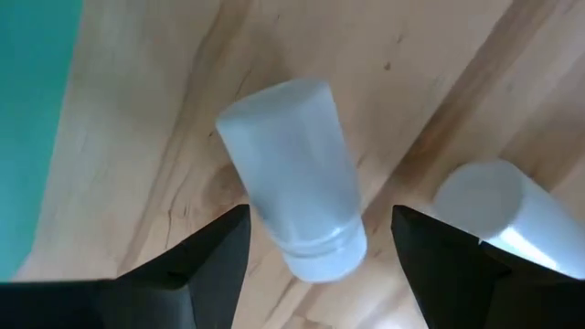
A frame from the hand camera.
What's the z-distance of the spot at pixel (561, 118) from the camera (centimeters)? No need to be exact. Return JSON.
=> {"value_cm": 14}
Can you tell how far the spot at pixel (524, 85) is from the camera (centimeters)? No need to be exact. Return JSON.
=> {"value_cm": 13}
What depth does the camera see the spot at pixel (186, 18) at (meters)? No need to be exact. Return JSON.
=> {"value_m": 0.10}
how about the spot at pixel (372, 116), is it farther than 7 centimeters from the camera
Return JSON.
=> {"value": true}
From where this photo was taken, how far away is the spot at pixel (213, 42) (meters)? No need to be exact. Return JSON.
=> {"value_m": 0.11}
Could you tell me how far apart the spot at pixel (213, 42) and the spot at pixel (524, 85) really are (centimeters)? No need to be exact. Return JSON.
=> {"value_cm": 13}
